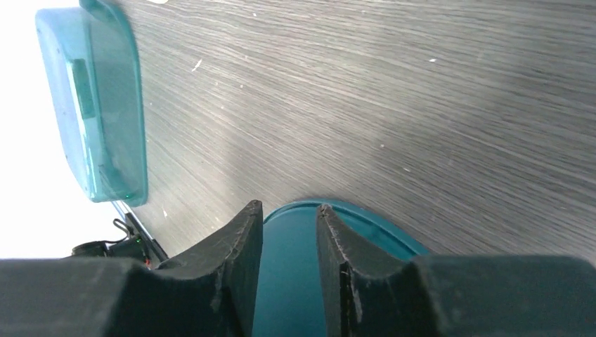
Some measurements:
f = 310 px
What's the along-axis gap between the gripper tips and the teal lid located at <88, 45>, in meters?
Approximately 0.328 m.
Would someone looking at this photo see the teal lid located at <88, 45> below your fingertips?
No.
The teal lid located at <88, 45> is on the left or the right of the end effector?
Left.
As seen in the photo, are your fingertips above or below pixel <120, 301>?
Above.
